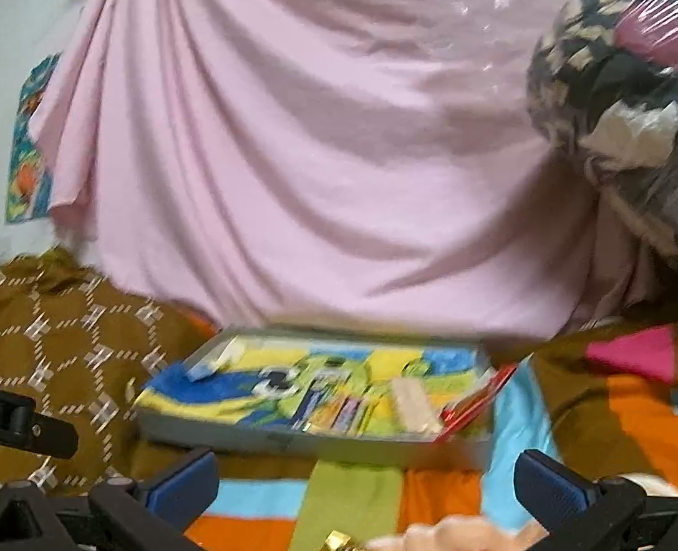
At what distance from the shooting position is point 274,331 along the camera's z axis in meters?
0.643

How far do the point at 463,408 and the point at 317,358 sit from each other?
258 millimetres

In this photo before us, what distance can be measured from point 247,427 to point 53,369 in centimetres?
24.8

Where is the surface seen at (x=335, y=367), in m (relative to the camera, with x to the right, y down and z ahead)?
(-0.005, 0.117, 0.579)

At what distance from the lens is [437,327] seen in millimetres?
578

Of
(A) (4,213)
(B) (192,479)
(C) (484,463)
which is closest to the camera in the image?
(B) (192,479)

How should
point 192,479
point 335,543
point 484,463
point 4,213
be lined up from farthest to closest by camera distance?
point 4,213 → point 484,463 → point 335,543 → point 192,479

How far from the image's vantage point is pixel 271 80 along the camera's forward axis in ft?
2.164

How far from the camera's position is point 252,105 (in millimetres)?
664

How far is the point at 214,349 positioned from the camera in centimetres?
60.0

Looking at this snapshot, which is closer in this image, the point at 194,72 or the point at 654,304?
the point at 654,304

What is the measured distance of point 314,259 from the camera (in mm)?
631

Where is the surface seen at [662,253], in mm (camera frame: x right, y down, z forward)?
(368, -39, 436)

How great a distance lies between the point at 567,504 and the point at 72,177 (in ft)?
2.726

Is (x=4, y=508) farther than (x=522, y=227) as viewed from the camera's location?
No

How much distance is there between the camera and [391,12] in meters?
0.629

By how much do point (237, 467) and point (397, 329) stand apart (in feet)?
0.932

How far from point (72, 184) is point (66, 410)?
0.463 metres

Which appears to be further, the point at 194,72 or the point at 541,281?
the point at 194,72

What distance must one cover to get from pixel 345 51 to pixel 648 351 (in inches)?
23.31

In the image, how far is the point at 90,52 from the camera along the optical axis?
27.83 inches

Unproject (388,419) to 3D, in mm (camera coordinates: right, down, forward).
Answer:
(49, 145, 448)

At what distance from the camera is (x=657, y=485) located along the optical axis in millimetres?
231
